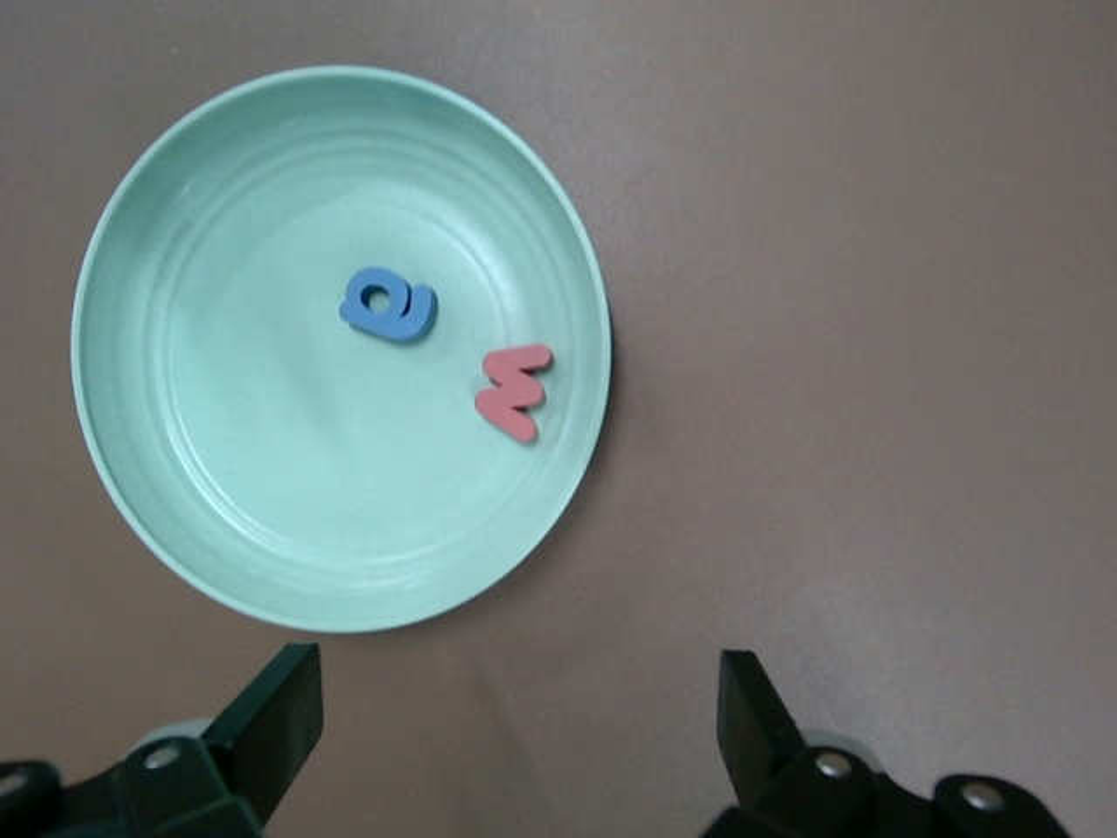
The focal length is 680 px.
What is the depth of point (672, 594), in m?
0.258
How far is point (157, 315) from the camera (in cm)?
26.3
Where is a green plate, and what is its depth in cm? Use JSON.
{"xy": [262, 472], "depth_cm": 26.5}
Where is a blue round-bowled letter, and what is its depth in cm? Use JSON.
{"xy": [388, 308], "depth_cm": 25.2}
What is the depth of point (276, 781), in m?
0.128
